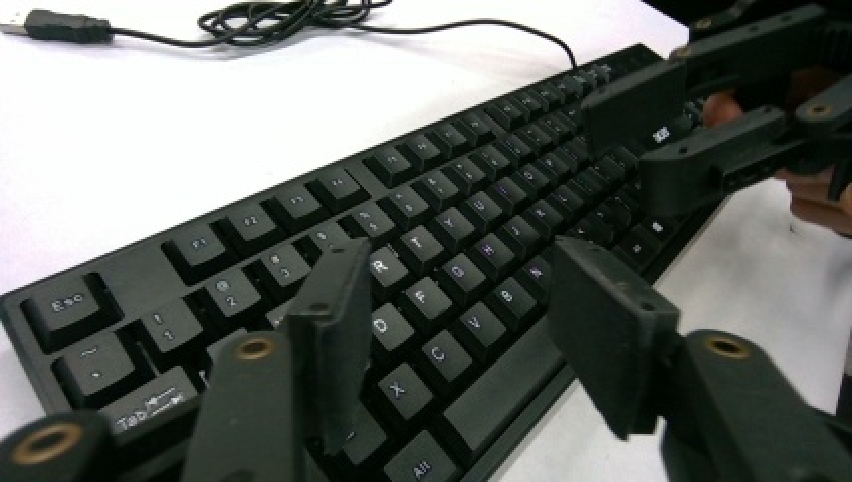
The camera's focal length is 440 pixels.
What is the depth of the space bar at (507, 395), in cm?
14.4
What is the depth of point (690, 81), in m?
0.17
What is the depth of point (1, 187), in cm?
16.3
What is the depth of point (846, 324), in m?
0.24
